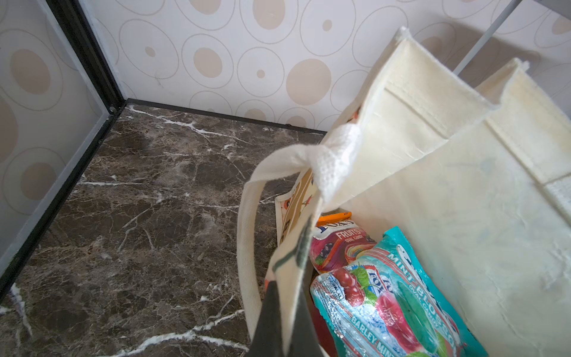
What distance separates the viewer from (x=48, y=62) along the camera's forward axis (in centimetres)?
32.8

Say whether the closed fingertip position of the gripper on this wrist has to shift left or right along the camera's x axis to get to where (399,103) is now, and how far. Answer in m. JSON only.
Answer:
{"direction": "right", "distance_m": 0.077}

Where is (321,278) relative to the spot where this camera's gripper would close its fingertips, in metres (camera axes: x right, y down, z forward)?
(0.035, 0.032, 0.082)

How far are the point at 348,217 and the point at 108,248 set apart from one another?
359 mm

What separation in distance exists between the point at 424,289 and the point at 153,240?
35.8 cm

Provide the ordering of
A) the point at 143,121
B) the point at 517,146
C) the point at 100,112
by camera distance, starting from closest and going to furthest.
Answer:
the point at 517,146 < the point at 143,121 < the point at 100,112

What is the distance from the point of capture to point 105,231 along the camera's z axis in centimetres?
30.0

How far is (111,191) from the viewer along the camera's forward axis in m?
0.33

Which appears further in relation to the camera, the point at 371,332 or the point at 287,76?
the point at 287,76

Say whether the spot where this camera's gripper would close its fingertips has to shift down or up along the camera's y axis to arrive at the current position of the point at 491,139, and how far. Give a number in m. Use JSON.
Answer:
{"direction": "up", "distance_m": 0.079}

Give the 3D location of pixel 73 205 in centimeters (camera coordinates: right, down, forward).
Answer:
(-32.6, 3.8, 30.9)

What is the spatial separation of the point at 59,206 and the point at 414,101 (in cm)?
47.2

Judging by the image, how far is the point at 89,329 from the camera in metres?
0.24

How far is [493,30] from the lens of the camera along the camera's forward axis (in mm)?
286

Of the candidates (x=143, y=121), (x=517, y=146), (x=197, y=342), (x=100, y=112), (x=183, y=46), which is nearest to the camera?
(x=517, y=146)

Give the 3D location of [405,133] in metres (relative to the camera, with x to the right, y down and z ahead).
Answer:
(0.088, -0.030, 0.143)

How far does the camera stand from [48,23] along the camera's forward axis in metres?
0.32

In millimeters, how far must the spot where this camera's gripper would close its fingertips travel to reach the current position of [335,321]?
96

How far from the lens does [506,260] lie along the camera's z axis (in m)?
0.17

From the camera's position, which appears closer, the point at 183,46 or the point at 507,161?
the point at 507,161

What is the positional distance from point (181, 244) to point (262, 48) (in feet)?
1.23

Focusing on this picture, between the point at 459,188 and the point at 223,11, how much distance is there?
42.9 cm

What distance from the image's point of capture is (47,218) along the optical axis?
0.963 feet

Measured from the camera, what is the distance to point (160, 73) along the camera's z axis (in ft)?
1.42

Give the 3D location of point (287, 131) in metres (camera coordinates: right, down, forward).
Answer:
(0.012, -0.110, 0.502)

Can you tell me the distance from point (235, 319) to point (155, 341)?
0.10 m

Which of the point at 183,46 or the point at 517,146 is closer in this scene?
the point at 517,146
